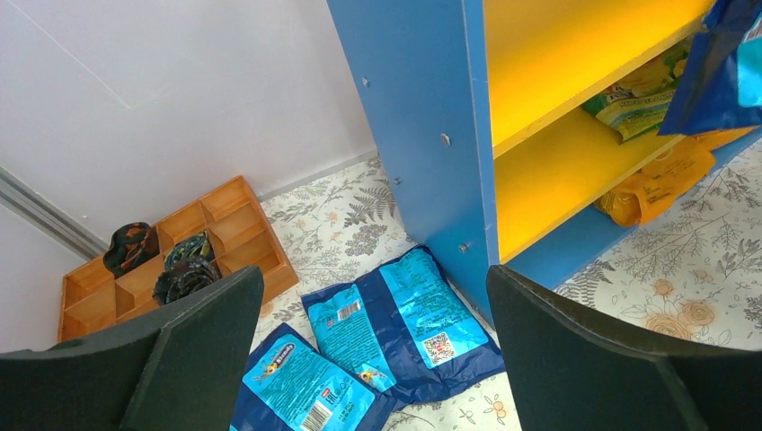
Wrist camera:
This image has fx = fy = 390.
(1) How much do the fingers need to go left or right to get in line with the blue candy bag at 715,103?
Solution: right: 20.1 centimeters
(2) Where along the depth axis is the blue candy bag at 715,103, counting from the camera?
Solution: 22.8 centimeters
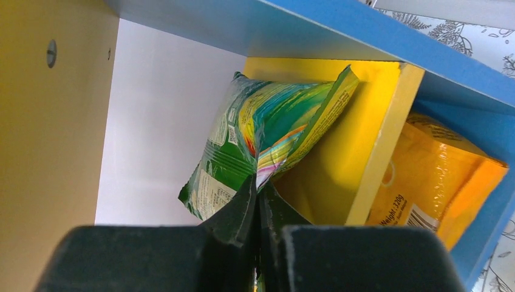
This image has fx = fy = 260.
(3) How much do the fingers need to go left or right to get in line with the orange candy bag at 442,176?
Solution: right: 10.9 centimeters
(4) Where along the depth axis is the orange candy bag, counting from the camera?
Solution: 15.4 centimeters
